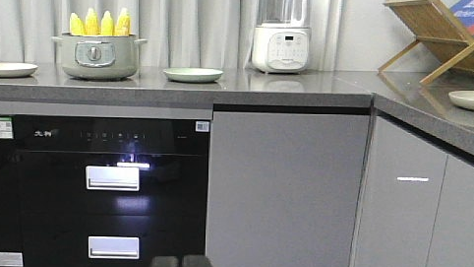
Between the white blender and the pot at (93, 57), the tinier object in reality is the pot.
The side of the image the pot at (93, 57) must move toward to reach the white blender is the right.
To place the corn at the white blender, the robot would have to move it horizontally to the right in the image.
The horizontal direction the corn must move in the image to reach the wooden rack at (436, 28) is right.
